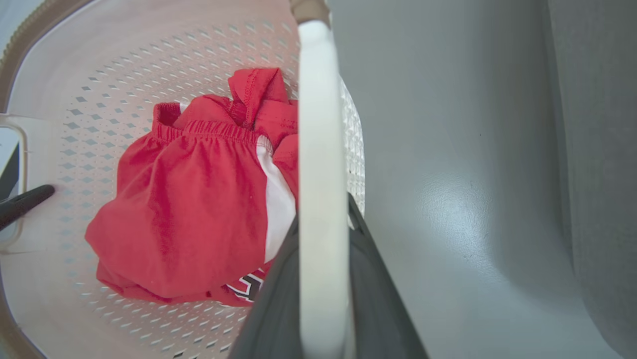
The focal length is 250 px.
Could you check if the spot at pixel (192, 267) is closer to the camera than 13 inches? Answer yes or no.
yes
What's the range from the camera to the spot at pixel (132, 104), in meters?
It's 0.224 meters away.
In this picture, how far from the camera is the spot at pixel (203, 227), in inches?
6.5 inches.
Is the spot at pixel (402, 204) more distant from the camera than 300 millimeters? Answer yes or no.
no
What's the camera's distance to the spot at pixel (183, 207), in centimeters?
About 16.8 centimeters from the camera.
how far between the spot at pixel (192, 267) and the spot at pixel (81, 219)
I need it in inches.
About 5.7 inches, straight-line.
